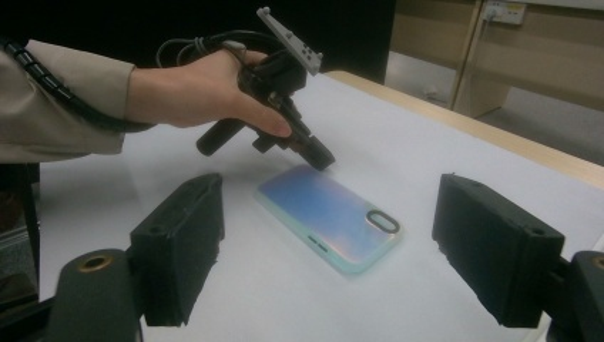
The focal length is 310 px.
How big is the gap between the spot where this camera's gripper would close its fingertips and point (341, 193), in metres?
0.22

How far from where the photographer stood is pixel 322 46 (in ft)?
5.00

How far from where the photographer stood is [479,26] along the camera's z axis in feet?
4.88

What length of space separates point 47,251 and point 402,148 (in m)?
0.40

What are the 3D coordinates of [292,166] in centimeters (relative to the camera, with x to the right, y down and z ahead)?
(-1.0, -0.8, 37.4)

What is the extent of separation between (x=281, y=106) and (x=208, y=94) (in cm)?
8.3

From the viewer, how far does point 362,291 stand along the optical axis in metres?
0.24

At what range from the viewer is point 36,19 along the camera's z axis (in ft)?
2.36

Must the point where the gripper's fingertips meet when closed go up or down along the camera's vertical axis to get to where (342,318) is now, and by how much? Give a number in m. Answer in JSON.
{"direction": "down", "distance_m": 0.095}

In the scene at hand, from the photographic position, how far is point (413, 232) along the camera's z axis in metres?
0.28

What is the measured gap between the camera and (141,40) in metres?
0.94

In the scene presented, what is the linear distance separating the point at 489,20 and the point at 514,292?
5.835 ft

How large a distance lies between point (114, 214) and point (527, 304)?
1.115 feet

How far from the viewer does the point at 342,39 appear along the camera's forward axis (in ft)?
5.18

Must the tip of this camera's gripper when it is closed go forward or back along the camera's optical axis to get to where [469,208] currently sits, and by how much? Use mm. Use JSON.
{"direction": "back", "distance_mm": 27}

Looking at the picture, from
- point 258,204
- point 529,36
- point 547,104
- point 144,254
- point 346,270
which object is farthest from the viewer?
point 547,104

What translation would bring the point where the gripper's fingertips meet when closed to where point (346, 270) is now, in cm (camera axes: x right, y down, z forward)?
(2.8, 7.1, 13.9)

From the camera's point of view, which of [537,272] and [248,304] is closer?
[537,272]

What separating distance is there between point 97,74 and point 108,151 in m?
0.07

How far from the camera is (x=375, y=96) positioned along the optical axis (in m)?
0.60

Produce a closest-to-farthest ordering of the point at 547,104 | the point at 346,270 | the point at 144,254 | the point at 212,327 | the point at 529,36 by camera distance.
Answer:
the point at 144,254 < the point at 212,327 < the point at 346,270 < the point at 529,36 < the point at 547,104

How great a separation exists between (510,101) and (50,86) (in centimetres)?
250.4

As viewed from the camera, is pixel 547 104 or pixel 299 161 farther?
pixel 547 104

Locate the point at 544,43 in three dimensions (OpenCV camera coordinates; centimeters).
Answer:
(105.4, -55.9, 132.8)

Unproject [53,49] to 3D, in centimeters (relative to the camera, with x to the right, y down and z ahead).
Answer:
(-20.2, -10.0, 24.9)

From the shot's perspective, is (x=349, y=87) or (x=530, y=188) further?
(x=349, y=87)

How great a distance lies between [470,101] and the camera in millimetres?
1733
